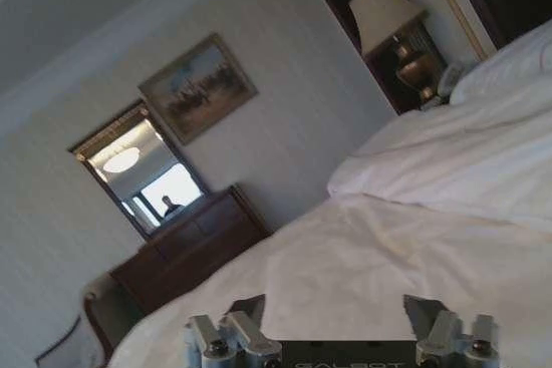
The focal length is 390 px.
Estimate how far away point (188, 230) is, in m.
3.025
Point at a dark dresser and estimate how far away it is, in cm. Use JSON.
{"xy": [219, 226], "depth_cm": 305.3}
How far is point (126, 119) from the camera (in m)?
3.261
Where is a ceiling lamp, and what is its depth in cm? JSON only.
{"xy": [123, 160], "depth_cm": 331.4}
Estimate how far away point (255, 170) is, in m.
3.502
